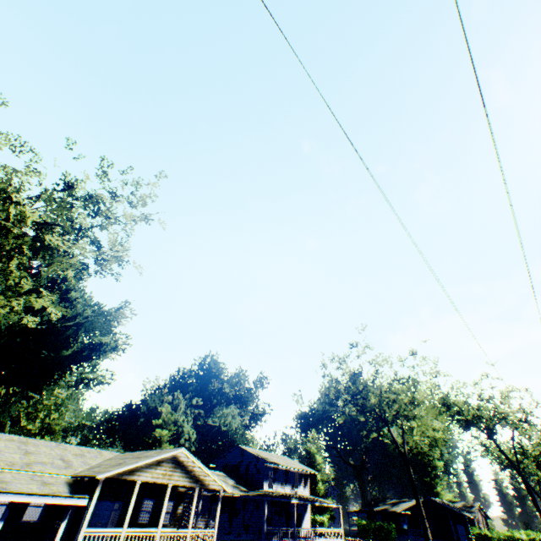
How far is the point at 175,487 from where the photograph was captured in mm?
24641

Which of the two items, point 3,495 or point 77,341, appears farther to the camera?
point 77,341

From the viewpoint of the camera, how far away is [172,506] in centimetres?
2395

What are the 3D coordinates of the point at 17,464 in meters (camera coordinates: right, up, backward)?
(-16.50, -12.64, -17.62)

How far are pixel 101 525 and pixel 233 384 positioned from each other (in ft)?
143

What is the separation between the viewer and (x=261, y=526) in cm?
3222

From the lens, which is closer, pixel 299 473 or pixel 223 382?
pixel 299 473

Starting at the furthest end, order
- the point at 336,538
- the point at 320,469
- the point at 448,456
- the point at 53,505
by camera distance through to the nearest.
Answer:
1. the point at 448,456
2. the point at 320,469
3. the point at 336,538
4. the point at 53,505

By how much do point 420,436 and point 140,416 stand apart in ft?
156

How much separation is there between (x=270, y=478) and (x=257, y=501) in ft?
11.8

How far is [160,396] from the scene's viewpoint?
5138cm

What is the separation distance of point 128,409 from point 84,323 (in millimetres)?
20400

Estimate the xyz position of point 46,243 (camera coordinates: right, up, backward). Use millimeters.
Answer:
(-9841, 1209, -11906)

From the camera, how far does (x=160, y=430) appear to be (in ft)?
140

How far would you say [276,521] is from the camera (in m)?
34.2

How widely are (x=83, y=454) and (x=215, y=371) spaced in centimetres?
3846

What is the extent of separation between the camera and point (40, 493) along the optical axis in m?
14.9

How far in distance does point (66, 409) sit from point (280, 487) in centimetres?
6243

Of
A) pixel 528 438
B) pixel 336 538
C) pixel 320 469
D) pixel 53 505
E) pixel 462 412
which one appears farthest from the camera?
pixel 320 469

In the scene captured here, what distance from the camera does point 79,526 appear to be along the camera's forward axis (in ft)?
59.9

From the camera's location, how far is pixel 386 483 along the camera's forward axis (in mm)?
78312

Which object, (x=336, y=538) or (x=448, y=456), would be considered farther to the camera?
(x=448, y=456)

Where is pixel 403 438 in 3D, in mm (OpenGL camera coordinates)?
(17473, -22021, -35500)
